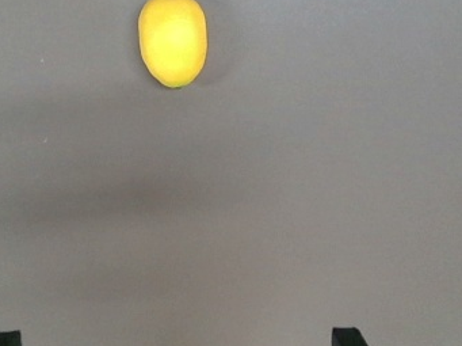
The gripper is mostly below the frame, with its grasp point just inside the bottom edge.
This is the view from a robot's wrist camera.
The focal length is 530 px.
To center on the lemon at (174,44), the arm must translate left.
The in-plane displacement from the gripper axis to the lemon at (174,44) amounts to 2.0 cm left and 11.5 cm up.
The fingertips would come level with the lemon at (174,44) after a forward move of 31.3 cm.
